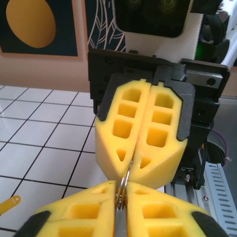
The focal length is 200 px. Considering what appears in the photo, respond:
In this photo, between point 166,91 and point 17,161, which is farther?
point 17,161

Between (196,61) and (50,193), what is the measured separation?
36.5cm

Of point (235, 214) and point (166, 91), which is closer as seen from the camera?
point (166, 91)

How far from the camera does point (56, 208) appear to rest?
0.066 m

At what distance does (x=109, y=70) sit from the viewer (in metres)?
0.144

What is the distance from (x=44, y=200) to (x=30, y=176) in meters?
0.074

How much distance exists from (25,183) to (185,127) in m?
0.400

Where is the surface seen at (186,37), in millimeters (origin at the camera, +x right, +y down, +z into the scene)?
(45, -53, 128)

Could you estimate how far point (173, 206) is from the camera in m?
0.068

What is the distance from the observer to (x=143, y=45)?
5.54 inches

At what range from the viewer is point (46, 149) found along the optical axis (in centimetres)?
48.4

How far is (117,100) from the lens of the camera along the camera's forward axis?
4.50 inches

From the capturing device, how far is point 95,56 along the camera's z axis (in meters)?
0.140

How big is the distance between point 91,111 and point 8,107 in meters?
0.276

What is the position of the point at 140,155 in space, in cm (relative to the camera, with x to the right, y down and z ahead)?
(1.1, 1.8, 9.7)

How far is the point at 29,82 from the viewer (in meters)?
0.804

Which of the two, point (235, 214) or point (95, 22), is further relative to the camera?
point (95, 22)

